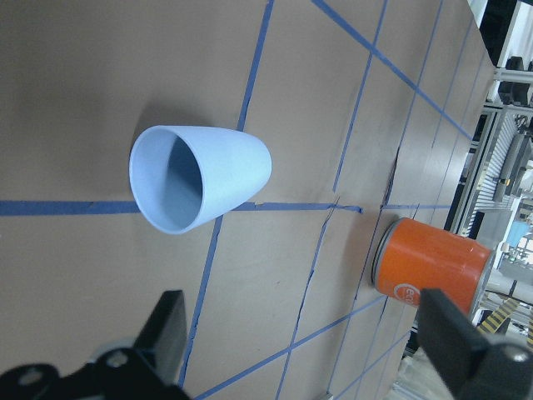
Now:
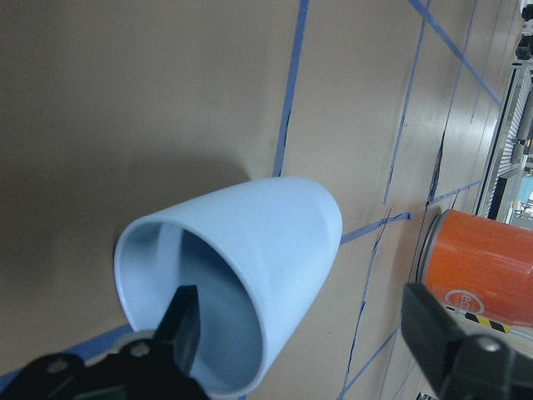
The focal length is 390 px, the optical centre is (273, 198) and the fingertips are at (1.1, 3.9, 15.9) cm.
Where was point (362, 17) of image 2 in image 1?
[311, 44]
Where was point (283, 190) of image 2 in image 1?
[234, 136]
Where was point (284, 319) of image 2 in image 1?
[216, 196]
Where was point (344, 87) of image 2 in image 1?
[295, 90]
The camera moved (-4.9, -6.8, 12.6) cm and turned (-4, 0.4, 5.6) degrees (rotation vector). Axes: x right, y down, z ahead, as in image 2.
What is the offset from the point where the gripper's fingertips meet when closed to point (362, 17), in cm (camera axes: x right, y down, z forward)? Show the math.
Match in image 1: (311, 44)
Lens distortion: small
With the camera's turn undone = (311, 44) rotated by (4, -0.4, -5.6) degrees = (292, 9)
Disparity in x = 292 - 362 = -70 px
Pixels from centre = 292 - 273 = 19 px
Depth = (focal length * move right - pixels from centre * move ahead) / disparity = (390 * (-4.9) - 19 * 12.6) / (-70) = (-1911 - 239.4) / (-70) = -2150.4 / (-70) = 30.7 cm
Right of the camera = (x - centre x) * depth / focal length = (362 - 273) * 30.7 / 390 = 7.0 cm
Down from the camera = (y - centre y) * depth / focal length = (17 - 198) * 30.7 / 390 = -14.2 cm
From the fingertips = (right, down, depth) - fingertips = (7.0, -14.2, 30.7) - (1.1, 3.9, 15.9) = (5.9, -18.1, 14.8) cm
If I closed now, would that point be between the fingertips? no
